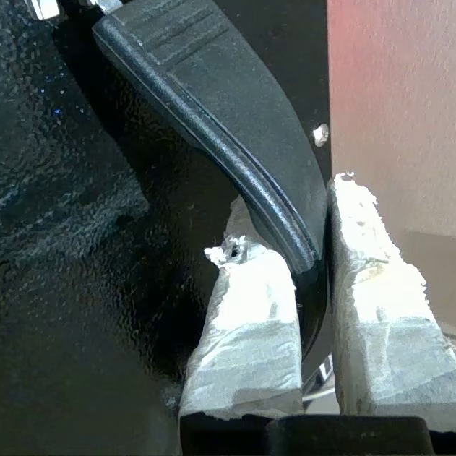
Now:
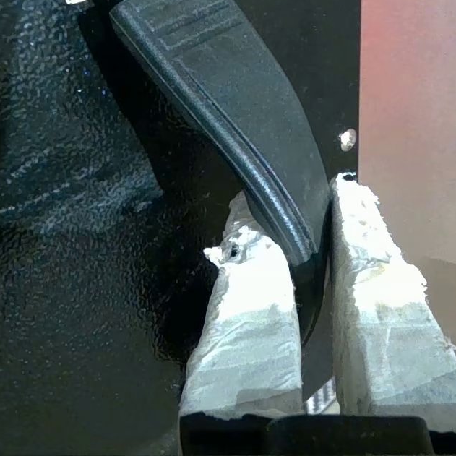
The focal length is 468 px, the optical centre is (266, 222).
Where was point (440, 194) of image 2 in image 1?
[407, 178]
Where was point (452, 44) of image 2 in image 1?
[394, 50]
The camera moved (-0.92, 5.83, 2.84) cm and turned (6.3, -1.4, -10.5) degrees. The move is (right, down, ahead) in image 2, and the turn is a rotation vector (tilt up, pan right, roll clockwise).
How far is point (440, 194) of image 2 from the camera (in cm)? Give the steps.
Same point in image 1: (407, 178)
Lens distortion: small
With the camera's turn undone = (407, 178) rotated by (-6.3, 1.4, 10.5) degrees = (420, 257)
Parallax in y = 257 - 194 = 63 px
Pixels from centre = 257 - 222 = 35 px
Depth = (focal length · move down - pixels from centre · move ahead) / parallax = (468 · 5.83 - 35 · 2.84) / 63 = (2728.44 - 99.4) / 63 = 2629.04 / 63 = 41.7 cm
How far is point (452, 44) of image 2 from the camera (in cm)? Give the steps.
Same point in image 1: (394, 50)
Lens distortion: small
With the camera's turn undone = (394, 50) rotated by (-6.3, 1.4, 10.5) degrees = (426, 131)
Parallax in y = 131 - 44 = 87 px
Pixels from centre = 131 - 222 = -91 px
Depth = (focal length · move down - pixels from centre · move ahead) / parallax = (468 · 5.83 - (-91) · 2.84) / 87 = (2728.44 - (-258.44)) / 87 = 2986.88 / 87 = 34.3 cm
